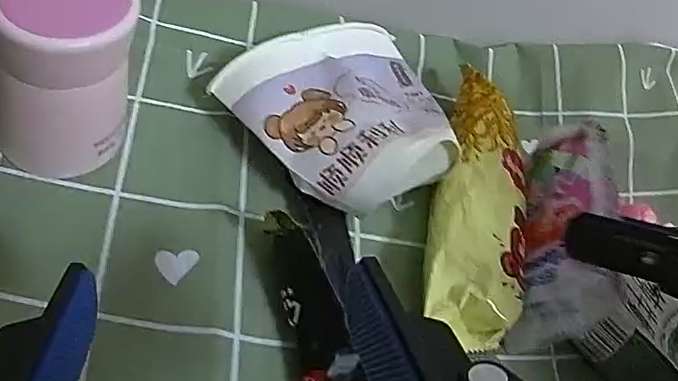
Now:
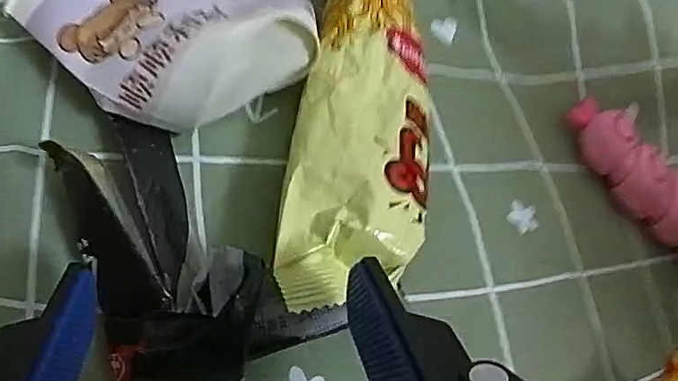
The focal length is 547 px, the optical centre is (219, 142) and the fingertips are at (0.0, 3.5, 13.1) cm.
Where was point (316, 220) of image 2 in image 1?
[451, 291]
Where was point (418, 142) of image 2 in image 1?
[520, 239]
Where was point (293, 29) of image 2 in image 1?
[446, 148]
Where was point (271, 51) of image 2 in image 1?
[428, 161]
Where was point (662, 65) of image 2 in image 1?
out of view
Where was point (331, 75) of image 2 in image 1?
[462, 182]
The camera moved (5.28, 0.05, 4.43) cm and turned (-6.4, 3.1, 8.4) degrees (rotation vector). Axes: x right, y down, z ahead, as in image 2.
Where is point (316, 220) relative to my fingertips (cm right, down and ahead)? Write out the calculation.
Same point in image 1: (451, 291)
Lens distortion: too large to triangulate
Depth by eye: about 14.0 cm
Right of the camera = (x - centre x) * depth / focal length = (316 - 219) * 14.0 / 547 = 2.5 cm
Down from the camera = (y - centre y) * depth / focal length = (220 - 142) * 14.0 / 547 = 2.0 cm
Offset = (right, down, depth) - fingertips = (2.5, 2.0, 14.0) - (0.0, 3.5, 13.1) = (2.5, -1.5, 0.9) cm
Between the fingers? maybe
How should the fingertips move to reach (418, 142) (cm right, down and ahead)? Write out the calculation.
Same point in image 1: (520, 239)
Lens distortion: too large to triangulate
Depth by eye: about 15.6 cm
Right of the camera: about 5.9 cm
Down from the camera: about 0.0 cm
Offset = (right, down, depth) - fingertips = (5.9, 0.0, 15.6) - (0.0, 3.5, 13.1) = (5.9, -3.5, 2.5) cm
Between the fingers? no
